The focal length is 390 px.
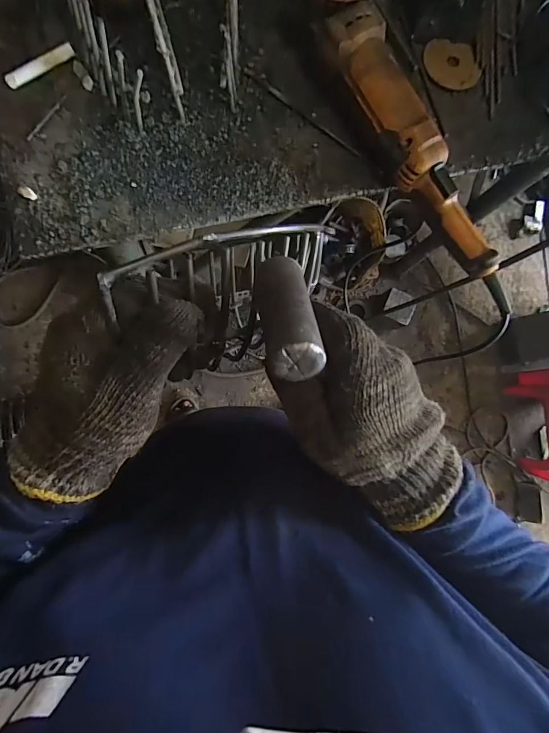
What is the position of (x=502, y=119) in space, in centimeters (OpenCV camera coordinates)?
(28.6, -30.9, 49.1)

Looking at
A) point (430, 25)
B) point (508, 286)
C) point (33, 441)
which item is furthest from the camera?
point (508, 286)

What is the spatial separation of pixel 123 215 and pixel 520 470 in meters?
1.522

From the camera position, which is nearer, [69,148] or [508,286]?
[69,148]

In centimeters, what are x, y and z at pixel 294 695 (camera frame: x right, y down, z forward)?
(0.8, 14.1, 16.9)

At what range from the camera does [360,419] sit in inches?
9.28

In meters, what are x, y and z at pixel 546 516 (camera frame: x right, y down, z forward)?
(0.972, 0.534, 1.398)

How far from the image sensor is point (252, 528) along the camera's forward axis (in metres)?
0.257

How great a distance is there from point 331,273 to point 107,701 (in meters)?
1.145

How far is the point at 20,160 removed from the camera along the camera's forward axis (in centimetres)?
41.4

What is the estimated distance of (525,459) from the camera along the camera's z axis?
138.2cm

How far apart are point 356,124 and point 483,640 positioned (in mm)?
504

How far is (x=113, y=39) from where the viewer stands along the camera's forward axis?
1.410 feet

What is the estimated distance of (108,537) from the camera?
263 mm

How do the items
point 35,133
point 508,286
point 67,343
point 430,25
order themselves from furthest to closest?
point 508,286, point 430,25, point 35,133, point 67,343

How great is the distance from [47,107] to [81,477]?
41.5 cm

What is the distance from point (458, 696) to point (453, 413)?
136.5 cm

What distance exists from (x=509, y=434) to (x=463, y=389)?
0.808 feet

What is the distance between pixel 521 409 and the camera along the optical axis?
56.01 inches

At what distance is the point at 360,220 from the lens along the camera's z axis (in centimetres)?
120.4

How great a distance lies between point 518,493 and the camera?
4.567 feet

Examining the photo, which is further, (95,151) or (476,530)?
(95,151)

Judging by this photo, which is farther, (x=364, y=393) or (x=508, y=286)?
(x=508, y=286)
